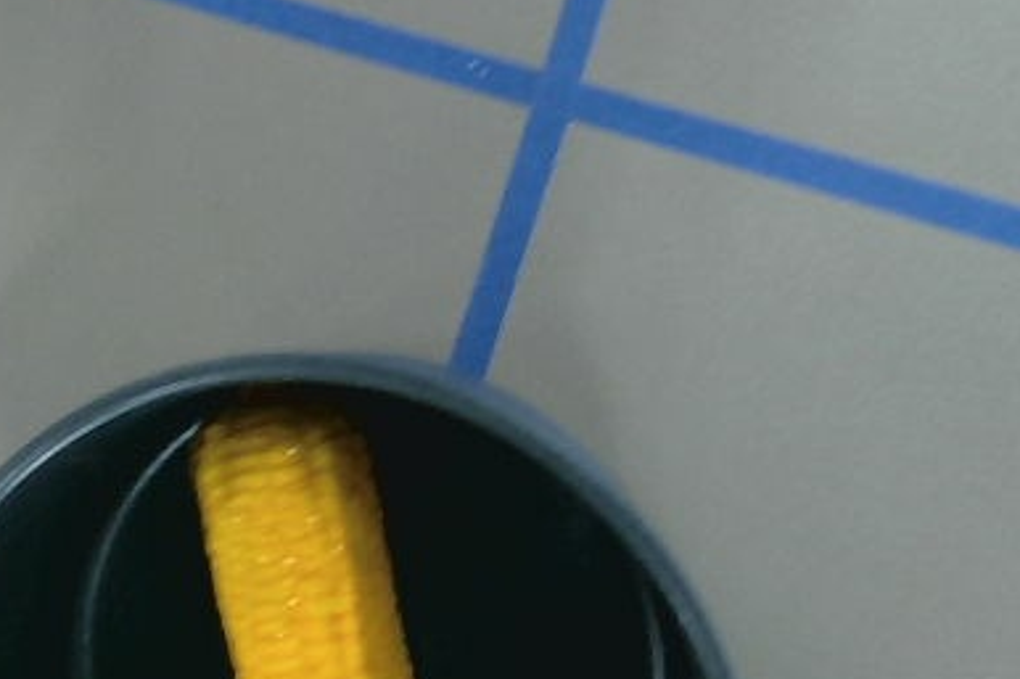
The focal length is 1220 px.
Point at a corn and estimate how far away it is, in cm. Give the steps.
Pixel: (284, 484)
Edges: (234, 664), (400, 632)
Size in pixels = sqrt((400 - 234)^2 + (664 - 632)^2) = 169 px
Real size: about 3.9 cm
Depth = focal length * real size / size in pixels = 1220 * 3.9 / 169 = 28.2 cm
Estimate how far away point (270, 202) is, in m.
0.321
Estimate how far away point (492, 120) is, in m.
0.312
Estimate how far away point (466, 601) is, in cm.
30.6
